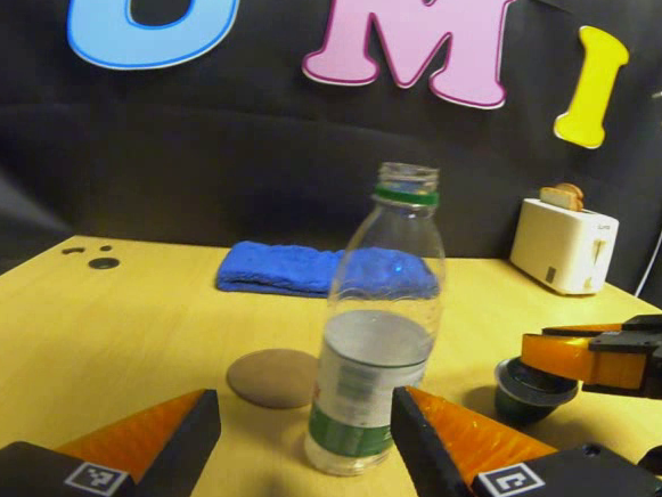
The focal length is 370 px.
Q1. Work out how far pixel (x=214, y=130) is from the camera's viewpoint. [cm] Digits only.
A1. 52.5

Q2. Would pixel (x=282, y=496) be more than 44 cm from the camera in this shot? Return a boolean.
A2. False

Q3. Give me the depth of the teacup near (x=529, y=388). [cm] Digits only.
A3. 25.3

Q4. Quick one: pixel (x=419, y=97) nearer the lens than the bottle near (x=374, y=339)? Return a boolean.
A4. False

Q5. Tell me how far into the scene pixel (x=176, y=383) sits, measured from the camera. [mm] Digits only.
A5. 296

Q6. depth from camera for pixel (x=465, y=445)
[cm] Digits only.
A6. 10.0

